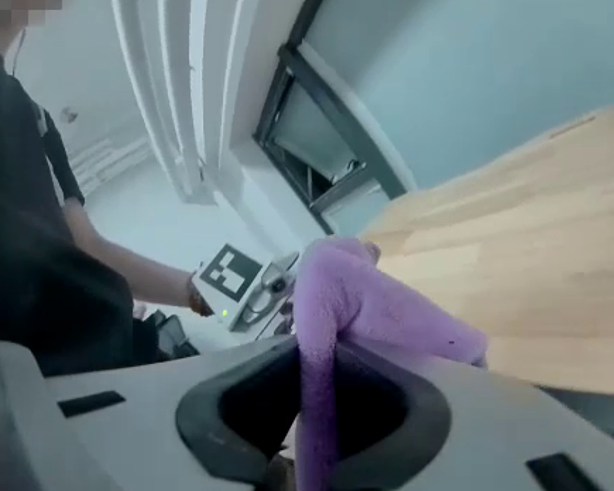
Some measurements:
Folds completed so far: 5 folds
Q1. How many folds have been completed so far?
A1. So far, 5 folds have been completed.

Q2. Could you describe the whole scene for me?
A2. A gripper holds a piece of soft fabric next to a light wooden tabletop in a room with pale walls. On the left, a person in dark clothing holds a device with a black and white square marker on it. A dark-framed window or opening is visible in the background.

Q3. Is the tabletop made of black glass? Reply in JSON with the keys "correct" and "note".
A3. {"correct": false, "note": "The tabletop looks like light-coloured wood, not black glass."}

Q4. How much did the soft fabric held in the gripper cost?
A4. The photo can't tell me what the fabric cost.

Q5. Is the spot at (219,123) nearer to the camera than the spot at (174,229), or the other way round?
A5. The spot at (219,123).

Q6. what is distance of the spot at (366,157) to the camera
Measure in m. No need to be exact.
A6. 1.1m.

